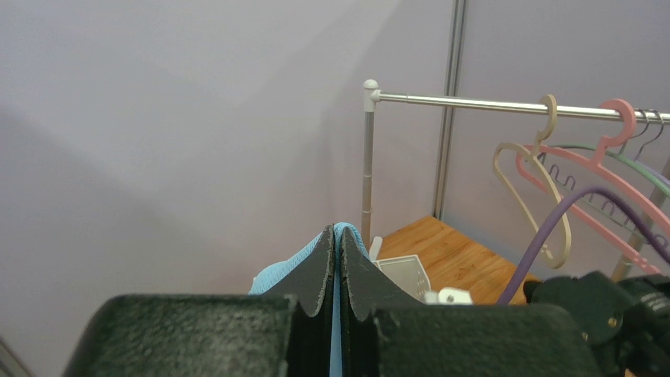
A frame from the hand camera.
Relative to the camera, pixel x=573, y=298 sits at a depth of 25 centimetres.
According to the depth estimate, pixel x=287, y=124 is 80 centimetres from the camera.
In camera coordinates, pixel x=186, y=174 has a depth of 71 centimetres.
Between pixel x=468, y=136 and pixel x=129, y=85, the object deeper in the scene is pixel x=468, y=136.
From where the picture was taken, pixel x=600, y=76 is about 73 centimetres away.
